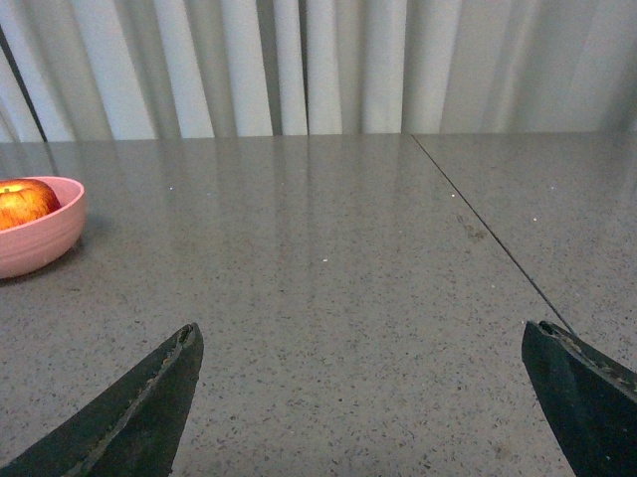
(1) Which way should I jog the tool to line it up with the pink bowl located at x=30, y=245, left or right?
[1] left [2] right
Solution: 1
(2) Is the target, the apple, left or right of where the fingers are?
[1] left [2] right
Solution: 1
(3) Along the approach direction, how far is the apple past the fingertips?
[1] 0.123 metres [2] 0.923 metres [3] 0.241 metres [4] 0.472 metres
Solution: 3
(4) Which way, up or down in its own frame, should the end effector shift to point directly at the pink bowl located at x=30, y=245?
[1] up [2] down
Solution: 2
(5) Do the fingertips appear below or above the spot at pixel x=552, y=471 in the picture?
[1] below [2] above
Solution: 2
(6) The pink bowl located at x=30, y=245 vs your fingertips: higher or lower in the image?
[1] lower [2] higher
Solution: 2
